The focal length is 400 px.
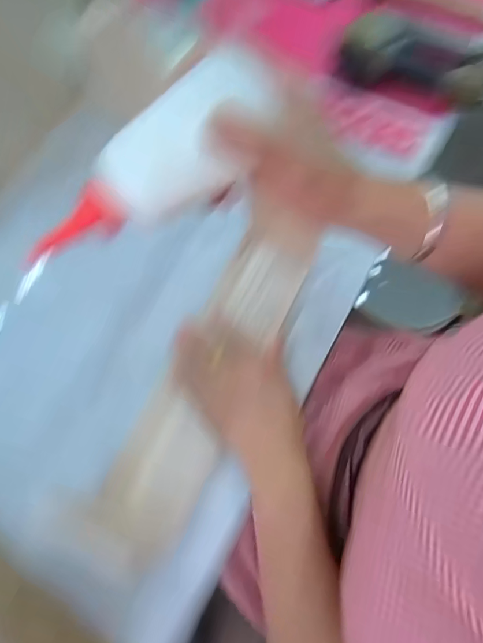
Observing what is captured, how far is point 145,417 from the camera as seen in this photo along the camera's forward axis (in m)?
0.579

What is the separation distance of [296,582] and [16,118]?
1.999ft

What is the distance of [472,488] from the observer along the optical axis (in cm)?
18.5

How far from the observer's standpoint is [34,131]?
536 mm

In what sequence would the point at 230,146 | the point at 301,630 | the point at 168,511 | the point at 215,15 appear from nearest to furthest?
the point at 230,146 → the point at 301,630 → the point at 168,511 → the point at 215,15

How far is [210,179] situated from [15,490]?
1.439ft

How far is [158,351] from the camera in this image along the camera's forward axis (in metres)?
0.620

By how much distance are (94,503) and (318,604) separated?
31.3 centimetres

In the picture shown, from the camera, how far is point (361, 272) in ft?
1.445

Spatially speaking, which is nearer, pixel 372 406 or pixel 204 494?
pixel 372 406

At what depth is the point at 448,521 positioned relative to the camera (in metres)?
0.182

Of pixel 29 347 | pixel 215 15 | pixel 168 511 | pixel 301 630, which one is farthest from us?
pixel 215 15

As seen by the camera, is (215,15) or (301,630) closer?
(301,630)

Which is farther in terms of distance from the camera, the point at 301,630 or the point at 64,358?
the point at 64,358

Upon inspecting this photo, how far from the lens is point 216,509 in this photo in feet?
1.688

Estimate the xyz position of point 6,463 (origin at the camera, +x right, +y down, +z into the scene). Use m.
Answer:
(-0.283, 0.171, 0.486)

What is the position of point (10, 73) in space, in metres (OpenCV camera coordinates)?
(-0.283, -0.305, 0.494)

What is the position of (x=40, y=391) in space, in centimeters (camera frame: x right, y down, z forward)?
(-27.7, 9.7, 55.5)

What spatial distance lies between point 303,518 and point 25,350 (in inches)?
17.55

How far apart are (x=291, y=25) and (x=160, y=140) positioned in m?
0.598

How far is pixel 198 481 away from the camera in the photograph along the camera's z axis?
538 mm

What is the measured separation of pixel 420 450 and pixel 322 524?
152 millimetres

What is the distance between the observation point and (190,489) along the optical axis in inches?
20.76
